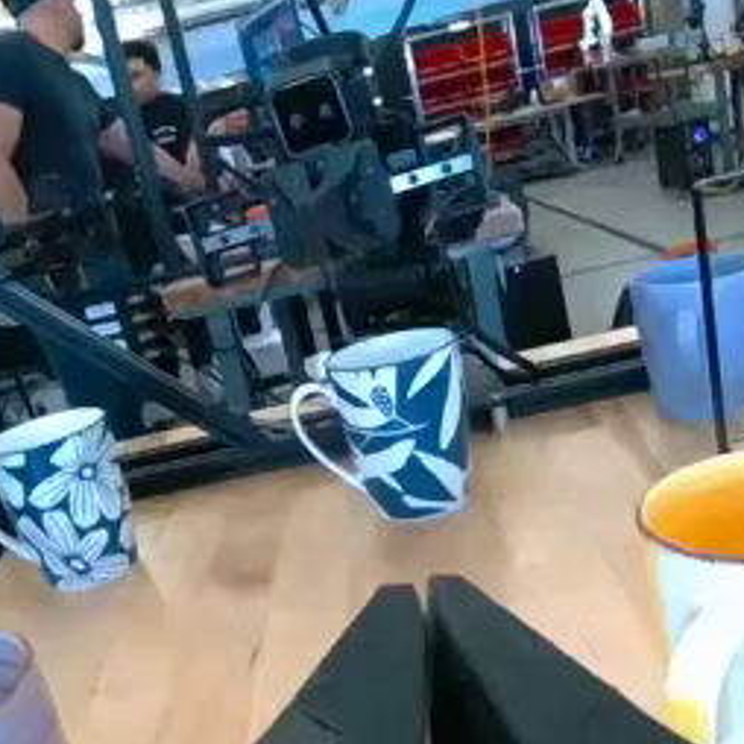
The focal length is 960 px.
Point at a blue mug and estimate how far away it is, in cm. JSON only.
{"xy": [393, 373], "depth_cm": 57.1}
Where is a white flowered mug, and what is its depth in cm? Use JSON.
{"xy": [48, 464], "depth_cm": 59.9}
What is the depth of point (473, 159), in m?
0.559
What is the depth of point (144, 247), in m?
2.319
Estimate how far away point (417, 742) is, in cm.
6.9
